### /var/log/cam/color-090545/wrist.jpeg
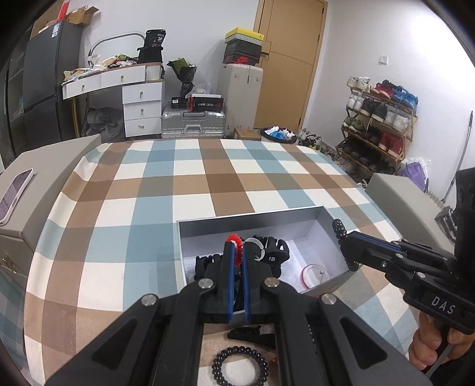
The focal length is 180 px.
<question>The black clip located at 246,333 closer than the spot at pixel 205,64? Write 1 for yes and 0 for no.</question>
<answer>1</answer>
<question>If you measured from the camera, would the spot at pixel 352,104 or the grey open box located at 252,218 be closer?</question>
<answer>grey open box located at 252,218</answer>
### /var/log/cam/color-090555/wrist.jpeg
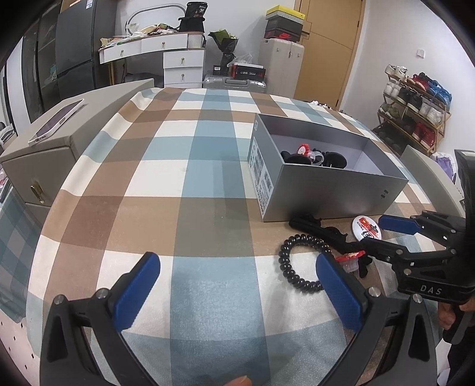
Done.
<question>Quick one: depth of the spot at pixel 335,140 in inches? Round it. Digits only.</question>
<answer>8</answer>
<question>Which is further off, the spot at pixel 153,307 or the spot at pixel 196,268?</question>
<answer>spot at pixel 196,268</answer>
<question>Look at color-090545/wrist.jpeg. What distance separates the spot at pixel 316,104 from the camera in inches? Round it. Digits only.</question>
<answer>78</answer>
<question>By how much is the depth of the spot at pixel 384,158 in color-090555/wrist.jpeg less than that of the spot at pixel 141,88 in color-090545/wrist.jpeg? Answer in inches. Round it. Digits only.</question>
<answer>35</answer>
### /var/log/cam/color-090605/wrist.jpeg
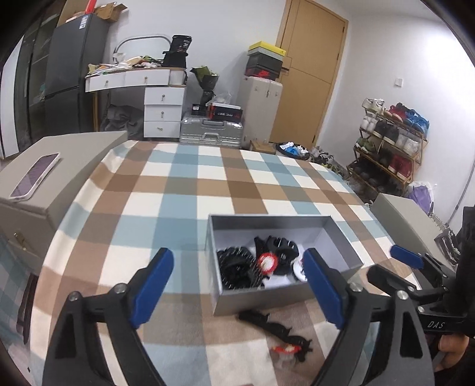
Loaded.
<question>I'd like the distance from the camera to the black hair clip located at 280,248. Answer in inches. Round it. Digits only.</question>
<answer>8</answer>
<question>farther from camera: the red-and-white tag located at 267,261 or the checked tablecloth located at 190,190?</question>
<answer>checked tablecloth</answer>
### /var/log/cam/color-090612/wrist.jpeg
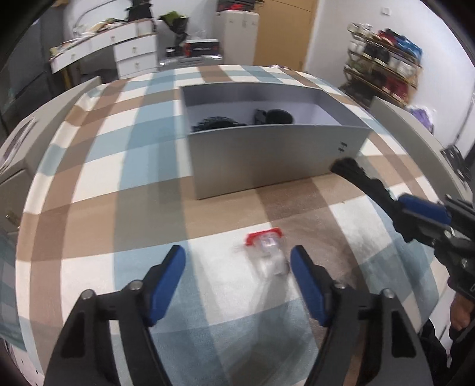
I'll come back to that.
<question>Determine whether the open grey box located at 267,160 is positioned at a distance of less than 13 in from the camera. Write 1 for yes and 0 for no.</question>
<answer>1</answer>
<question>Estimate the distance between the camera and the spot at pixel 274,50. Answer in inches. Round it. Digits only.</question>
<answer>61</answer>
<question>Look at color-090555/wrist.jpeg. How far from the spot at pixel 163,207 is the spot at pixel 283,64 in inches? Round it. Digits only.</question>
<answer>63</answer>
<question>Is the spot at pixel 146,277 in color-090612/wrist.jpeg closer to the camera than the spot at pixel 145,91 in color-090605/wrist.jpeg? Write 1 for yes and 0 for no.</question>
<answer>1</answer>
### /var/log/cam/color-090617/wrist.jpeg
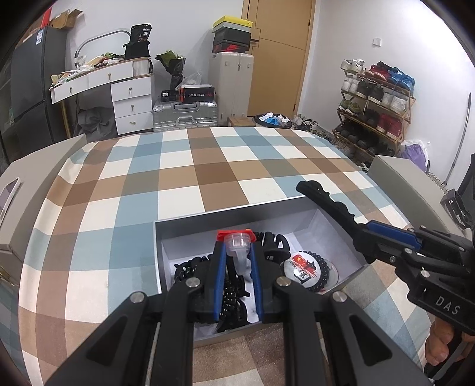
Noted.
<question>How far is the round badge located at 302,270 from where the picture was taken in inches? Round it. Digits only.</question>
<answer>7</answer>
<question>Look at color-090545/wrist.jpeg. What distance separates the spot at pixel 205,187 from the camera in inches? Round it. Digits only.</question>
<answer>13</answer>
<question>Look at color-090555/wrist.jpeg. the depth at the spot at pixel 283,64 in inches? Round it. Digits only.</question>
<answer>46</answer>
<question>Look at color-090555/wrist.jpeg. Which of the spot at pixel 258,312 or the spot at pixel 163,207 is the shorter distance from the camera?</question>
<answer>spot at pixel 258,312</answer>
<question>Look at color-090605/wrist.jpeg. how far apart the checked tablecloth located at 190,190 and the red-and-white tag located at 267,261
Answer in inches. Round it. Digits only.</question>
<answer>8</answer>
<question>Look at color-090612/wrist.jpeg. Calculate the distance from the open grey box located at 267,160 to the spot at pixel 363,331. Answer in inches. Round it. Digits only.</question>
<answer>6</answer>
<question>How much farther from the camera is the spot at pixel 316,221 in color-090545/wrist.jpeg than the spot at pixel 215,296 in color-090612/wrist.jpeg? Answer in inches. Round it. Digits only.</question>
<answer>5</answer>
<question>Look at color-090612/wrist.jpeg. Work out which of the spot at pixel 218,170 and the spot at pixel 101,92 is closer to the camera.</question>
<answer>spot at pixel 218,170</answer>
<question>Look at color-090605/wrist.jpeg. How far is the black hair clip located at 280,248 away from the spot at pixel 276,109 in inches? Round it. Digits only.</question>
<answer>62</answer>
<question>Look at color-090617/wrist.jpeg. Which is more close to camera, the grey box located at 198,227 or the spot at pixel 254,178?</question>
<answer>grey box located at 198,227</answer>
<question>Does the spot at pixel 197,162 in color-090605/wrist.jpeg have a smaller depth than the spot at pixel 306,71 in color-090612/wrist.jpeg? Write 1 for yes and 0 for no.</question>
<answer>1</answer>
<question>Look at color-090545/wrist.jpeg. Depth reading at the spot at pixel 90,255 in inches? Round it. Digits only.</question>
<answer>7</answer>
